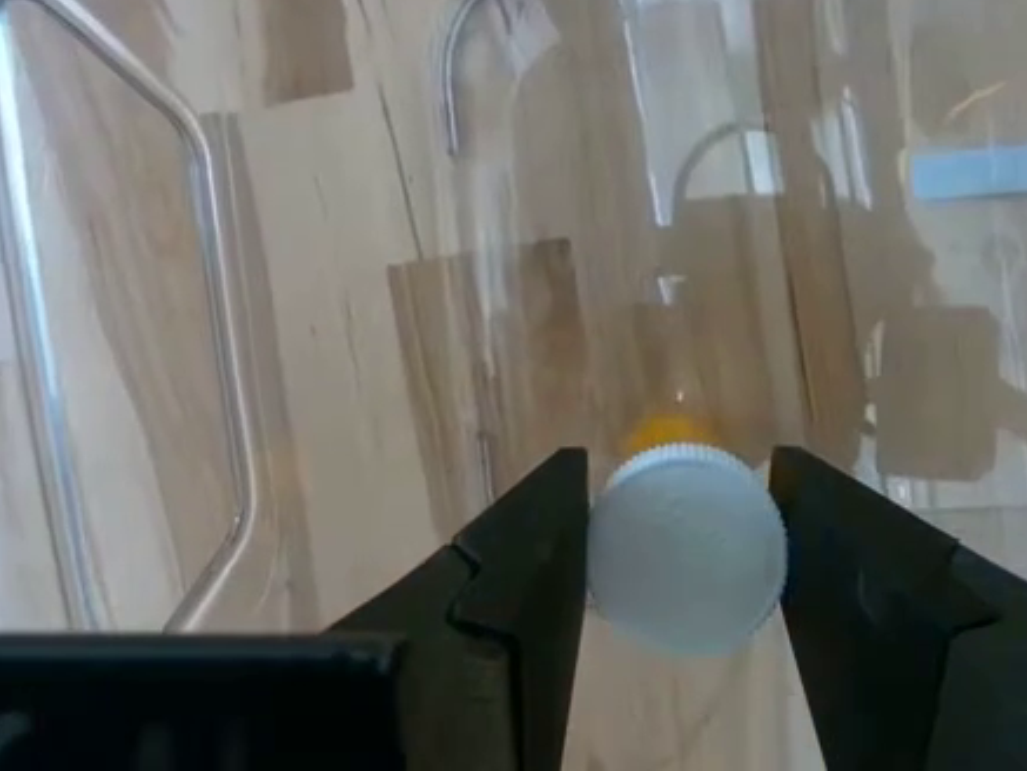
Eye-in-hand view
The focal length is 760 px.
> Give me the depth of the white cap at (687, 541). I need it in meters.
0.090
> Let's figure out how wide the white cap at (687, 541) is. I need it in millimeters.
24
